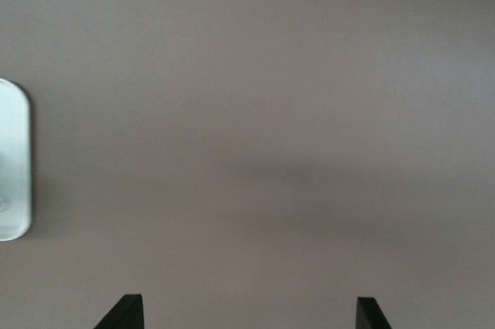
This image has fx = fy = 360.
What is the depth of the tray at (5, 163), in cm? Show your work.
True size ≈ 21.7 cm
Edges: (4, 79), (4, 240)
Apparent size = 240 − 79 = 161 px
Distance = focal length × true size ÷ apparent size = 360 × 21.7 ÷ 161 = 48.5 cm
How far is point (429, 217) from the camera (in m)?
0.612
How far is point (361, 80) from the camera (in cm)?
53.4
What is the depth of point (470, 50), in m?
0.550
